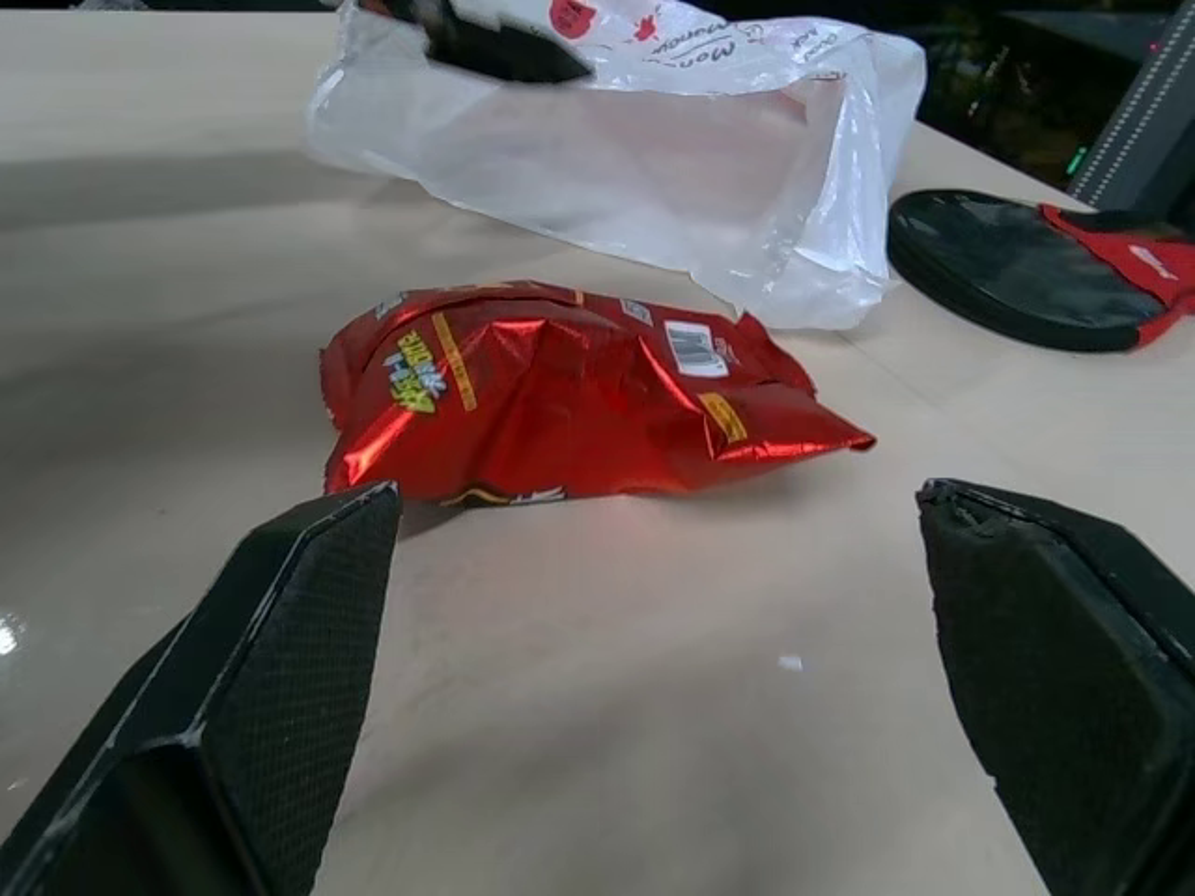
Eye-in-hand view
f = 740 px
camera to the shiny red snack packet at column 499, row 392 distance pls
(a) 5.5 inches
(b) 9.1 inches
(b) 9.1 inches
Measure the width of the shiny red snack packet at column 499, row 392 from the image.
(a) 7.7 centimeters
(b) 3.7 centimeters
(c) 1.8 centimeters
(a) 7.7 centimeters
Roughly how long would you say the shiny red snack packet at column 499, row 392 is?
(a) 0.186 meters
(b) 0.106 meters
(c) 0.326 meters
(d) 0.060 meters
(a) 0.186 meters
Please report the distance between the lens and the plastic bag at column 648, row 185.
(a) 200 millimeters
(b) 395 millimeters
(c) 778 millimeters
(b) 395 millimeters
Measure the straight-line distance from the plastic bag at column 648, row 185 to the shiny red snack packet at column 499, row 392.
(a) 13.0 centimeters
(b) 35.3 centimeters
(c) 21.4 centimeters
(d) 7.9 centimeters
(c) 21.4 centimeters
